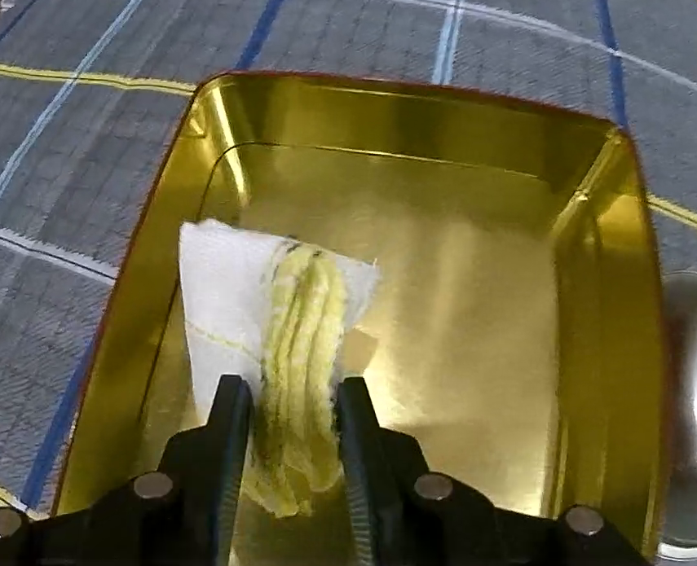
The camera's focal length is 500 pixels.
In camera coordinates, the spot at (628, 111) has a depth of 236 mm.
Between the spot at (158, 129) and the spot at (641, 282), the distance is 226 mm.
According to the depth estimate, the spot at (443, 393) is 179 mm from the camera.
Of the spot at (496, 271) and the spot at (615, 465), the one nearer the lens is the spot at (615, 465).
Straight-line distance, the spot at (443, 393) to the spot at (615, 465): 70 mm.
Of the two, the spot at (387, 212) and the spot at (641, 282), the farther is the spot at (387, 212).
